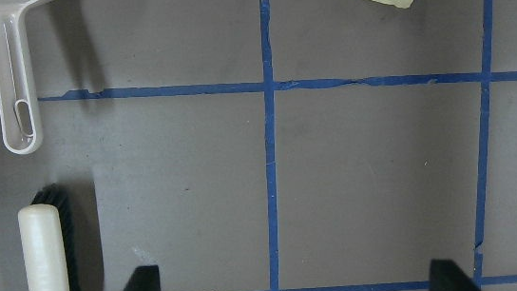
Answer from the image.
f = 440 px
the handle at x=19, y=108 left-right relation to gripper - Left.
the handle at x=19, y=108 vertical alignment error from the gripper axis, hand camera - 4 centimeters up.
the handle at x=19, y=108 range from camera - 40 centimeters.
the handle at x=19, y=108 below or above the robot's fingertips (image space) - Above.
